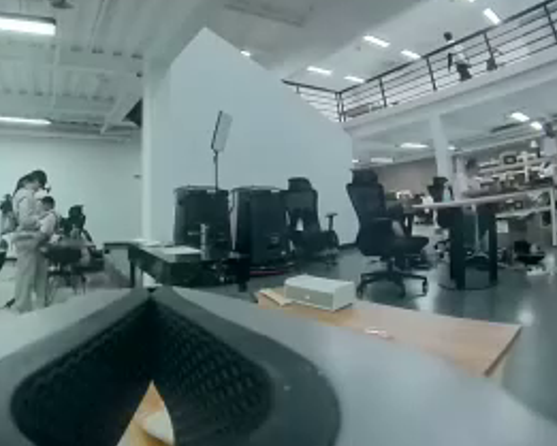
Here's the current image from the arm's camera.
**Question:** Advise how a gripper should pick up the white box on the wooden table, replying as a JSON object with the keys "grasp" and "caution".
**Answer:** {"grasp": "Close the fingers on two opposite sides of the box and lift it straight up.", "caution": "Use a gentle grip so the sides are not crushed, and keep it level in case something is inside."}

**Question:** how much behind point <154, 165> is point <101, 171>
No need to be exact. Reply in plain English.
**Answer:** In this image, point <101, 171> is behind point <154, 165> by roughly 1.5 m.

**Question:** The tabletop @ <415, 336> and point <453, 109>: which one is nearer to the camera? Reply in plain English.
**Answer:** From the camera's viewpoint, the closer of the tabletop @ <415, 336> and point <453, 109> is the tabletop @ <415, 336>.

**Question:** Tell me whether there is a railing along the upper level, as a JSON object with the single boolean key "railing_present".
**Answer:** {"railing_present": true}

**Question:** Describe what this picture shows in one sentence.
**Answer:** A gripper with dark textured fingers is in the foreground of a large, bright indoor workspace with a wooden table, black office chairs, big black cases, a few people and a railed upper level.

